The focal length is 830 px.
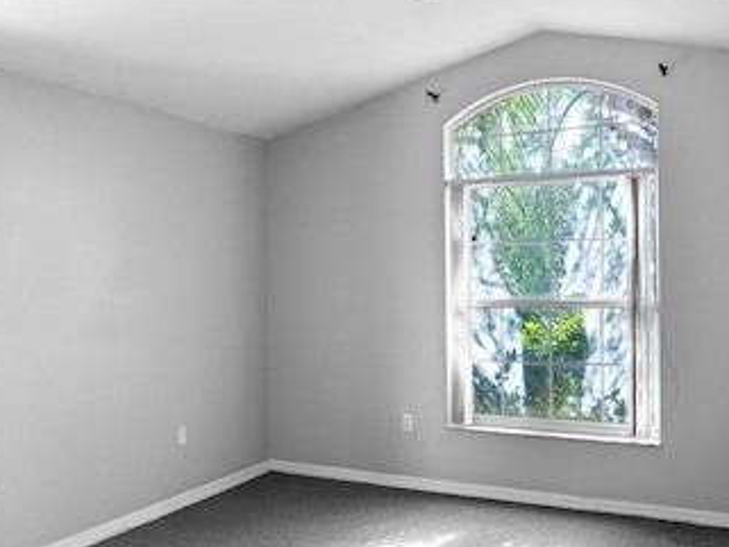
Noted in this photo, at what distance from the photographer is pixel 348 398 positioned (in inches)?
219

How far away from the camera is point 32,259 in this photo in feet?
13.2

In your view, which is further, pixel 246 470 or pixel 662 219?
pixel 246 470

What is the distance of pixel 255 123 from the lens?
5.41 m

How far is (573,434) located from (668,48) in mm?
2273

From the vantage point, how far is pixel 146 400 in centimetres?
473

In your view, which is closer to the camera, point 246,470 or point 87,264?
point 87,264

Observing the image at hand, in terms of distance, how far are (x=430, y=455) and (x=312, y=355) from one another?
105 cm

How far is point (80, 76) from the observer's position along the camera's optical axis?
162 inches

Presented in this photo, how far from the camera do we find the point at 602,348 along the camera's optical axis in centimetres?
492

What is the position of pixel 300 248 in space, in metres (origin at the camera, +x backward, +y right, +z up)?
(-5.72, -0.44, 0.17)

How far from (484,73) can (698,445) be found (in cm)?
249

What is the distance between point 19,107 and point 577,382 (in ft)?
11.2

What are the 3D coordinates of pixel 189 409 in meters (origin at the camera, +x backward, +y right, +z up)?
(-5.08, -1.07, -0.83)

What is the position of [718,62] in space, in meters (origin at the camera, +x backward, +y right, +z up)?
(-4.54, 1.93, 1.15)

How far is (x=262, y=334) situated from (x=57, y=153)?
83.8 inches

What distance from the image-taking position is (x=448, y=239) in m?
5.21

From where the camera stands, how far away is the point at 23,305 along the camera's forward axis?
3965 mm

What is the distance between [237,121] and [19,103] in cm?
160

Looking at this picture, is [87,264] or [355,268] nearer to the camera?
[87,264]

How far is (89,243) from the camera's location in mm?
4344
